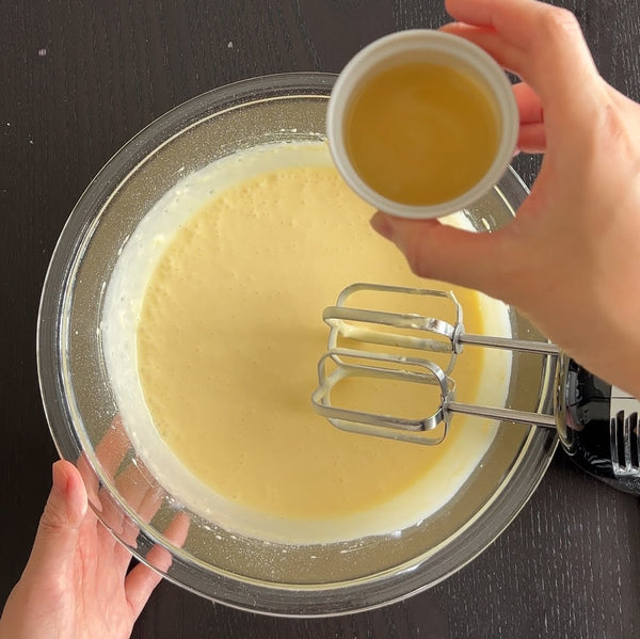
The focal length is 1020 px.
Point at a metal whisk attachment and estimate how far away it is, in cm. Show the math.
Position in the image: (408, 365)
Edge pixels: (329, 350), (555, 416)
Span in the image = sqrt((555 - 329)**2 + (416 - 350)**2) = 235 px
True span ~ 11.2 cm
Depth = focal length * true span / span in the image = 1020 * 11.2 / 235 = 48.6 cm
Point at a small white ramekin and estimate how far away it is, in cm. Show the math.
Position in the image: (433, 54)
Edge pixels: (326, 114), (516, 106)
Span in the image = sqrt((516 - 326)**2 + (114 - 106)**2) = 190 px
True span ~ 7.1 cm
Depth = focal length * true span / span in the image = 1020 * 7.1 / 190 = 38.1 cm
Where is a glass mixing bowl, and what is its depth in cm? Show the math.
Position in the image: (118, 458)
Edge pixels: (106, 168), (396, 598)
Span in the image = sqrt((396 - 106)**2 + (598 - 168)**2) = 519 px
True span ~ 25.8 cm
Depth = focal length * true span / span in the image = 1020 * 25.8 / 519 = 50.7 cm
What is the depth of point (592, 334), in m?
0.368
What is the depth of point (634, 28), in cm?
53.0
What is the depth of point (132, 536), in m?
0.488
